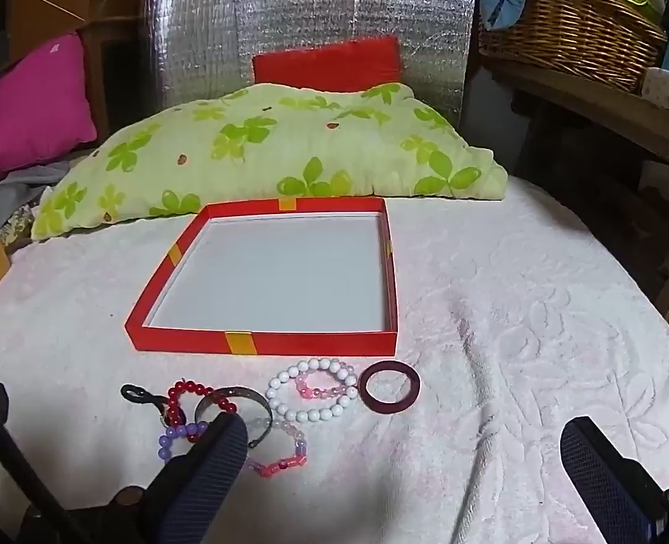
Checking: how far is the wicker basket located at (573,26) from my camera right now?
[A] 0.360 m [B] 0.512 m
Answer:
[B]
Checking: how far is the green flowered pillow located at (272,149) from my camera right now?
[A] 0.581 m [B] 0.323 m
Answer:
[A]
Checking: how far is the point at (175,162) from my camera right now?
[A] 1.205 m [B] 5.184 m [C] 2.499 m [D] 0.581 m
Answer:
[D]
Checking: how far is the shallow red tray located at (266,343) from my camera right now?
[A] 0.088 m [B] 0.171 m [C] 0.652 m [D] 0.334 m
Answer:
[D]
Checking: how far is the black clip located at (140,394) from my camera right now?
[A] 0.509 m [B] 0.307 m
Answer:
[B]
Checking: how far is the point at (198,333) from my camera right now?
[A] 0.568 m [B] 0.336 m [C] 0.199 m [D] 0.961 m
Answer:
[B]
